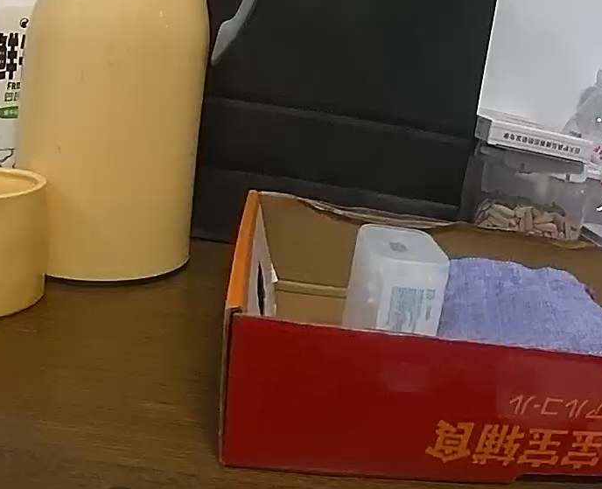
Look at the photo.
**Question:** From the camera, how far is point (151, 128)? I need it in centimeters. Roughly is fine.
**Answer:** ~44 cm.

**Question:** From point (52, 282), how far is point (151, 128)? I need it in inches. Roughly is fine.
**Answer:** ~5 in.

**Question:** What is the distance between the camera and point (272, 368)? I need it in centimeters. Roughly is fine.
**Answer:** ~25 cm.

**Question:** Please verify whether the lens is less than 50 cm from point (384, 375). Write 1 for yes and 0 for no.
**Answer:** 1

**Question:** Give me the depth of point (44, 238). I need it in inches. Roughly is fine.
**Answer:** ~16 in.

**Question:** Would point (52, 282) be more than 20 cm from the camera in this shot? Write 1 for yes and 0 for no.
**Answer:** 1

